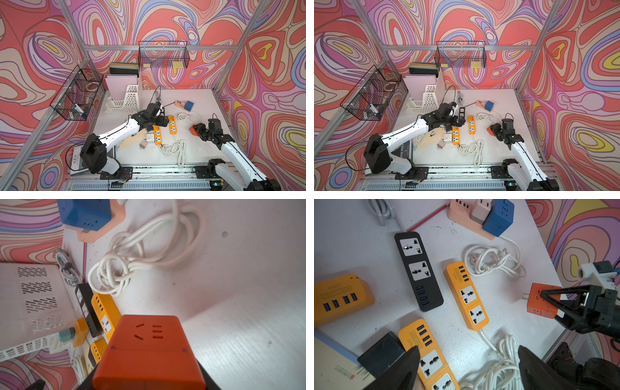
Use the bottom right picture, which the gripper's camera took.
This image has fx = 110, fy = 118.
### Along the approach direction, how far is the orange strip at 430,356 past the fingertips? Use millimeters. No need to be exact.
The orange strip at 430,356 is 65 mm ahead.

### Along the approach direction, how far is the black plug at 383,352 past the fingertips? Use millimeters. No need to be exact.
The black plug at 383,352 is 54 mm ahead.

### Along the approach direction, how far is the black strip at 418,270 past the fingertips? Use millimeters. No need to be exact.
The black strip at 418,270 is 154 mm ahead.

### Does the end effector need a leftward or rightward shift to align with the black strip at 418,270?
The answer is left.

### Please state the horizontal and vertical adjustment that aligns the gripper's axis with the orange strip at 430,356. Use millimeters. No need to be exact.
Slide 70 mm left and 99 mm down.

### Looking at the image, how far left or right of the fingertips is the black plug at 383,352? Use millimeters. No need to be exact.
It's 140 mm left.

